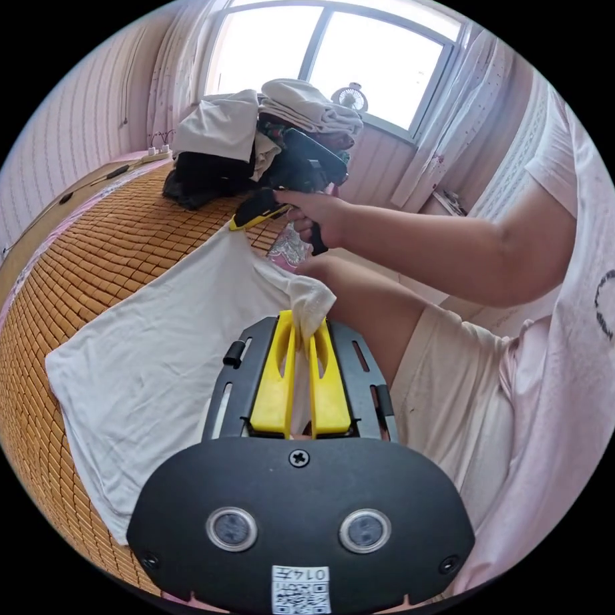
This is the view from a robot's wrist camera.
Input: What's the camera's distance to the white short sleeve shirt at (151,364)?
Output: 184 mm.
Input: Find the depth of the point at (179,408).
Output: 175 mm.
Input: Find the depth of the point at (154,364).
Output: 186 mm.
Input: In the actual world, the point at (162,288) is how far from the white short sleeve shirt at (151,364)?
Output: 125 mm.
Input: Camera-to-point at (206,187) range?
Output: 455 mm.
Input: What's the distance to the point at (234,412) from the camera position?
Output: 60 mm.
